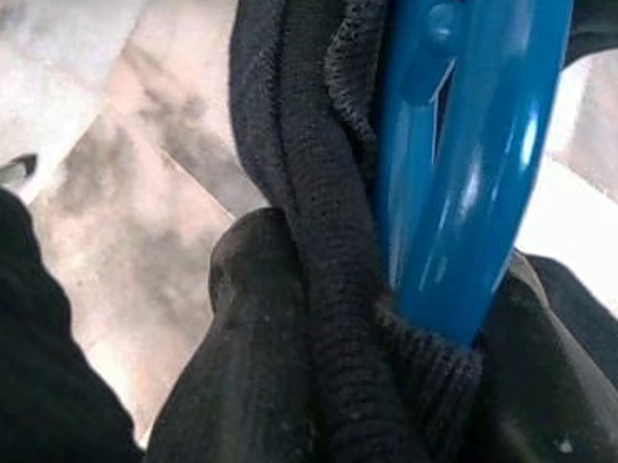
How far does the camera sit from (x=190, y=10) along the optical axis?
3.259 feet

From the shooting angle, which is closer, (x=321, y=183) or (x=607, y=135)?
(x=321, y=183)

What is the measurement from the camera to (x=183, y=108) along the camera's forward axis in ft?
3.10

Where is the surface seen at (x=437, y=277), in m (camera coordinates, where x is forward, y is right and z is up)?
(0.061, 0.012, -0.004)

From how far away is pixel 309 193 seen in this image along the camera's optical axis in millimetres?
80

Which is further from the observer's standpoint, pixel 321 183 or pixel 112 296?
pixel 112 296

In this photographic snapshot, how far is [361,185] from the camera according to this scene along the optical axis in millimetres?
83

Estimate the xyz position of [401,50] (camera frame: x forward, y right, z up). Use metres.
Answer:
(0.085, 0.012, 0.023)

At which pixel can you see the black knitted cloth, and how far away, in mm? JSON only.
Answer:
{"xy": [346, 369], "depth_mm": 58}

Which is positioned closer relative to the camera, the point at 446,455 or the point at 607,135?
the point at 446,455

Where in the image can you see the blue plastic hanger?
[487,102]

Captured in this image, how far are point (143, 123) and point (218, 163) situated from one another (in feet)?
0.42

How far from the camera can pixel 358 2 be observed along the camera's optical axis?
8.8 centimetres

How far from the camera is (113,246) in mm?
894

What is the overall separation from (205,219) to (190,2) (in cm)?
34.6

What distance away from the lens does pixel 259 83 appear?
92mm

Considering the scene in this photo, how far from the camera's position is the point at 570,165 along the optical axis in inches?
34.12

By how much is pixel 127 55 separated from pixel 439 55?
97.5 centimetres
